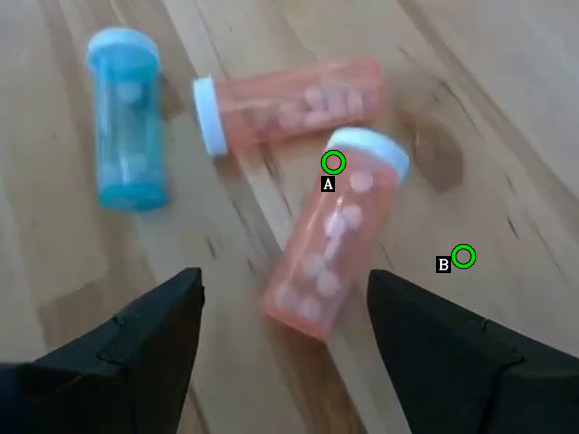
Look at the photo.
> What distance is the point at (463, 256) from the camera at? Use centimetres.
About 13.5 centimetres.
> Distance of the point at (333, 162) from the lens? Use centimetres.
About 12.7 centimetres.
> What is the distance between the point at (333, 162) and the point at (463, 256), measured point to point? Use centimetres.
About 5.4 centimetres.
